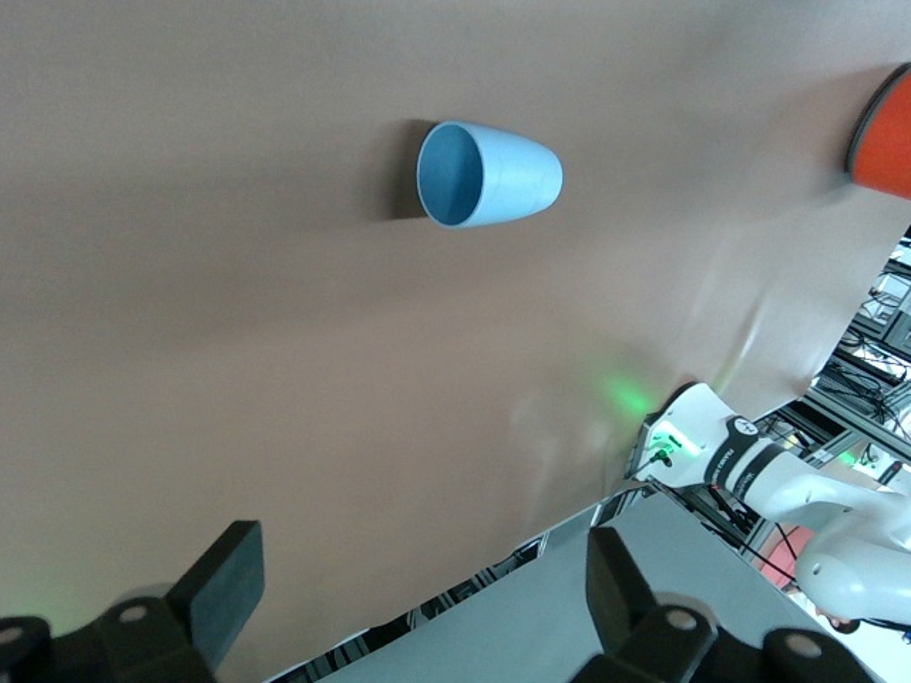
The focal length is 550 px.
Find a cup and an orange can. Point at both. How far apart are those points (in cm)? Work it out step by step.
Cup: pixel (488, 174), depth ≈ 38.8 cm
Orange can: pixel (883, 135), depth ≈ 81.5 cm
Offset across the image ≈ 64.0 cm
Depth offset = 81.5 - 38.8 = 42.7 cm
Distance = √(offset across the image² + depth offset²) = √(64.0² + 42.7²) = 76.9 cm
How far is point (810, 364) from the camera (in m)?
1.360
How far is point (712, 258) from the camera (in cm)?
79.6
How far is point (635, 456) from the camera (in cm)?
100.3
